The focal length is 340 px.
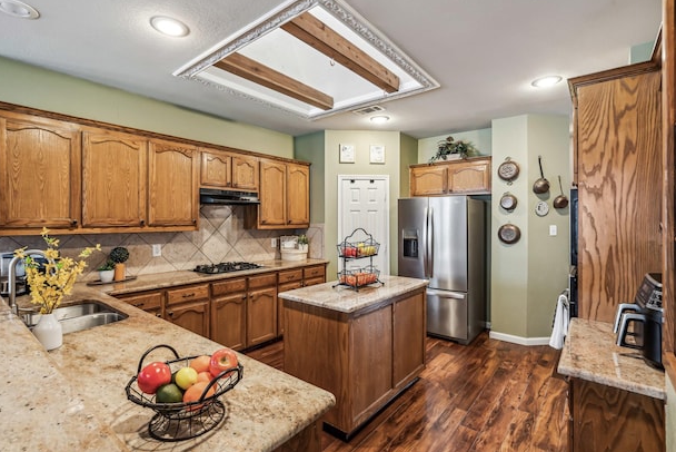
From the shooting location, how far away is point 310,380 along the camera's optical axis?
233 centimetres

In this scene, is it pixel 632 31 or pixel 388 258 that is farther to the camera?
pixel 388 258

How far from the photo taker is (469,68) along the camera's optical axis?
2.68 m

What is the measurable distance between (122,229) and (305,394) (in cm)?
255

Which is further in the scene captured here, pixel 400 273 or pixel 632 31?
pixel 400 273

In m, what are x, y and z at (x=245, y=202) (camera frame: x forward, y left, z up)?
(3.77, 1.05, 0.27)

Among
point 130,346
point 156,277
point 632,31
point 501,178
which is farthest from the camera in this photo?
point 501,178

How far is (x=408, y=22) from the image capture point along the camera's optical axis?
6.77ft

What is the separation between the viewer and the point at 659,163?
1679mm

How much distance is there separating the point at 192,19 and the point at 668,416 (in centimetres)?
282

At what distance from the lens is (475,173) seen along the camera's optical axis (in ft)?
14.0

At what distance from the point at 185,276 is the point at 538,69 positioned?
11.6 ft

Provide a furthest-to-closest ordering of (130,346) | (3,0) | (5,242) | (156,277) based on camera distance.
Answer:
1. (156,277)
2. (5,242)
3. (3,0)
4. (130,346)

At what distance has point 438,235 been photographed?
397cm

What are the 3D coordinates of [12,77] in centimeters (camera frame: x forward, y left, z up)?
(248, 244, 112)

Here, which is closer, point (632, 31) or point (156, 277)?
point (632, 31)

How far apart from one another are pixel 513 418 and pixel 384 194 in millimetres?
2858

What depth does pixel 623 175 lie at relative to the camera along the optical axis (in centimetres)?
176

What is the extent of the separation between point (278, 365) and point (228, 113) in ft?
8.91

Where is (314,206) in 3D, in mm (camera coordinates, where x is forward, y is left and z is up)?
(4587, 331, 268)

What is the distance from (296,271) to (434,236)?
169 centimetres

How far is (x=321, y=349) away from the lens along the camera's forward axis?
7.41ft

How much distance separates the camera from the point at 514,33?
2180 mm
